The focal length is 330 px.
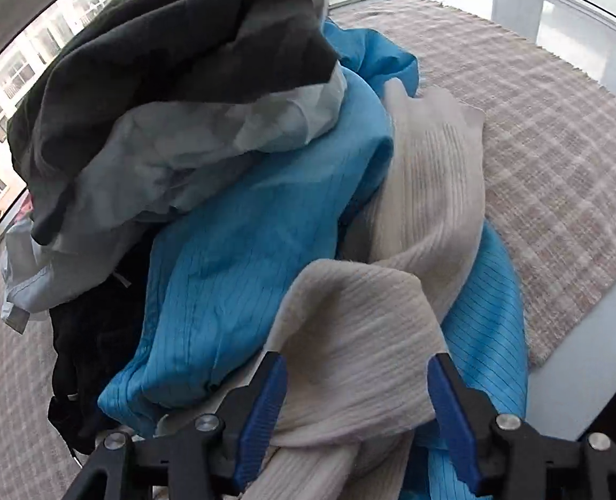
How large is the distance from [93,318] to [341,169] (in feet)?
0.683

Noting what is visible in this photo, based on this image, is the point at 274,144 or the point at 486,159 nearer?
the point at 274,144

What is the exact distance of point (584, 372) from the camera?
0.171 meters

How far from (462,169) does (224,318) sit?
7.15 inches

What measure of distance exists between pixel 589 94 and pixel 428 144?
358mm

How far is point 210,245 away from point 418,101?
9.61 inches

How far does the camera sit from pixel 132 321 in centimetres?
20.3

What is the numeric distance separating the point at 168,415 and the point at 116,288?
113 millimetres

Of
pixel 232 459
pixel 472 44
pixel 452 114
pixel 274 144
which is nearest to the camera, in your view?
pixel 232 459

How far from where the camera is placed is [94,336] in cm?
20.2

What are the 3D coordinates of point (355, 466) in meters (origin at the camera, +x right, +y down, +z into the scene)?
(0.021, 0.112, 0.142)

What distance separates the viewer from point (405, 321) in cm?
14.5

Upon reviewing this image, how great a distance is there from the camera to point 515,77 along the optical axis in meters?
0.349

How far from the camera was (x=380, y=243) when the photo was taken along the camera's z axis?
18.6 centimetres

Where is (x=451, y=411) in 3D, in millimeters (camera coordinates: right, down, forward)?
(40, 46, 79)

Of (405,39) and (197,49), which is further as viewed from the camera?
(405,39)

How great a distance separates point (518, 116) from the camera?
1.013ft

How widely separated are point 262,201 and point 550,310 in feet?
0.744

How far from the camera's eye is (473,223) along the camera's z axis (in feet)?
0.604

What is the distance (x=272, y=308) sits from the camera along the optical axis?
5.91 inches

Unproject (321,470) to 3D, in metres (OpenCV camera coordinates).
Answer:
(0.003, 0.108, 0.135)

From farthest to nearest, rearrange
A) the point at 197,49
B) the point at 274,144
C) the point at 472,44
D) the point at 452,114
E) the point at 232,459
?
1. the point at 472,44
2. the point at 452,114
3. the point at 274,144
4. the point at 197,49
5. the point at 232,459

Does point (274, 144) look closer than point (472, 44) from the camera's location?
Yes
